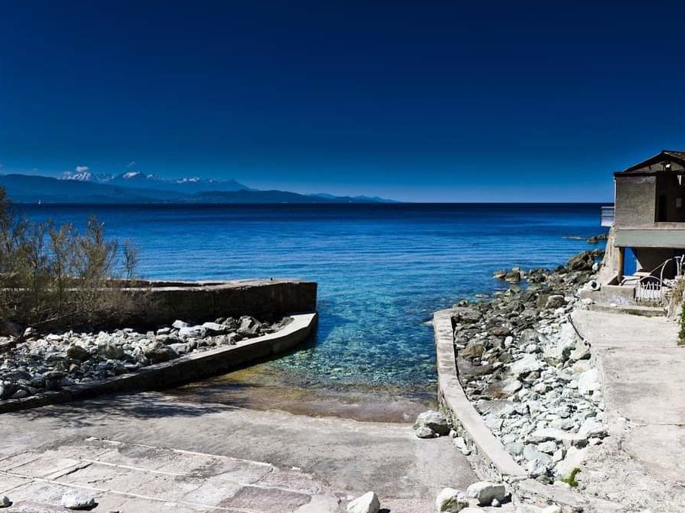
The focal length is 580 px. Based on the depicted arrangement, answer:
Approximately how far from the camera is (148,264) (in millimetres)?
39896

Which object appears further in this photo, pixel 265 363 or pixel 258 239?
pixel 258 239

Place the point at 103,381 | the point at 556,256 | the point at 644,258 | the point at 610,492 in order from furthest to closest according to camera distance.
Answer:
the point at 556,256, the point at 644,258, the point at 103,381, the point at 610,492

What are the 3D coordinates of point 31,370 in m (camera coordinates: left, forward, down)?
(6.29, 11.88, 2.31)

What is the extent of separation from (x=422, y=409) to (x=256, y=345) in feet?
18.2

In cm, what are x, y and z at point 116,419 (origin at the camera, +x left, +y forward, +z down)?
(376, 973, 272)

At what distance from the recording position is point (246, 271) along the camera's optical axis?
35.9m

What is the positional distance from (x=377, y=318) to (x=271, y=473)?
15.0 metres

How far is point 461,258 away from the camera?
44179 mm

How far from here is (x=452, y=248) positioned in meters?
53.7

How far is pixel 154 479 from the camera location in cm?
696

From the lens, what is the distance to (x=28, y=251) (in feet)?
39.5

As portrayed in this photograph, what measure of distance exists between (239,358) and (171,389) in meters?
2.40

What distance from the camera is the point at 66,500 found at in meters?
6.01

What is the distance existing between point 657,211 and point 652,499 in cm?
2327

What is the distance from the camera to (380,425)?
10851 millimetres

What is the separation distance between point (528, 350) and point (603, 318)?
221cm

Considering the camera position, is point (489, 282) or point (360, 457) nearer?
point (360, 457)

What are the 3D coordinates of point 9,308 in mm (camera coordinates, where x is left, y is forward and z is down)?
(6508, 11497, 1028)

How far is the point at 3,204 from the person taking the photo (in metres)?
11.5

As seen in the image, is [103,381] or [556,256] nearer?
[103,381]

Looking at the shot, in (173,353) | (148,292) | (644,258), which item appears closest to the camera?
(173,353)

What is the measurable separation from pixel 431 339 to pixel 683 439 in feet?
37.7
